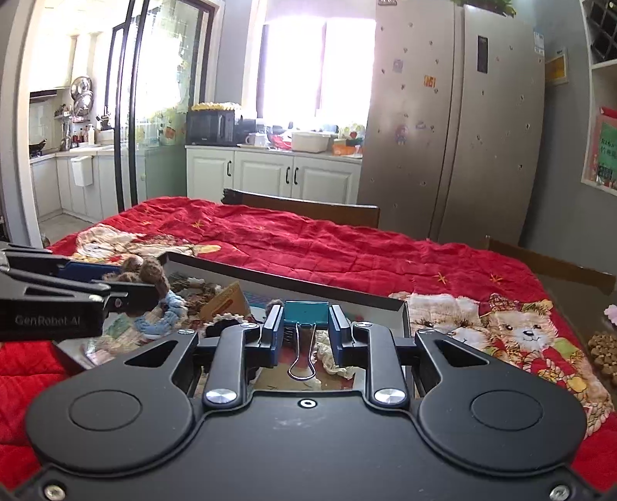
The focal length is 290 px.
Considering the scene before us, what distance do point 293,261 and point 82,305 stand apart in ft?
1.21

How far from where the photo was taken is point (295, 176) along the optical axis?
185.7 centimetres

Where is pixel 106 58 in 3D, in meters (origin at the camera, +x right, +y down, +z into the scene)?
(-2.628, -2.413, 2.470)

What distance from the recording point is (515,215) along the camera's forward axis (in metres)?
1.19

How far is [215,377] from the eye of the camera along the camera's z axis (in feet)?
0.20

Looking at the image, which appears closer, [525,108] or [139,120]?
[525,108]

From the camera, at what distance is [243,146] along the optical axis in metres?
1.93

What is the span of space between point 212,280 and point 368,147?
1166mm

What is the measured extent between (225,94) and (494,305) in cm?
248.8

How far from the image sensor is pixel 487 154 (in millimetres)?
1142

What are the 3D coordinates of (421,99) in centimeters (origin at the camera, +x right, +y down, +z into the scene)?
(54.1, -67.4, 115.6)

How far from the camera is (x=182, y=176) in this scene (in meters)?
2.24

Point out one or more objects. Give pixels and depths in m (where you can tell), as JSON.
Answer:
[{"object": "wooden comb", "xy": [225, 300], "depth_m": 0.278}, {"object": "blue scrunchie", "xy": [160, 321], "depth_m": 0.254}, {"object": "teal binder clip", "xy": [305, 313], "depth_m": 0.131}, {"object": "beaded mat", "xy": [604, 347]}]

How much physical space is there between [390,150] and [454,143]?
318mm

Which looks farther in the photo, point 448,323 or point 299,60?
point 299,60

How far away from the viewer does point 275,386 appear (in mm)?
229

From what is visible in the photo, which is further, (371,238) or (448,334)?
(371,238)

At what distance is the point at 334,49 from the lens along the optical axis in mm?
1875
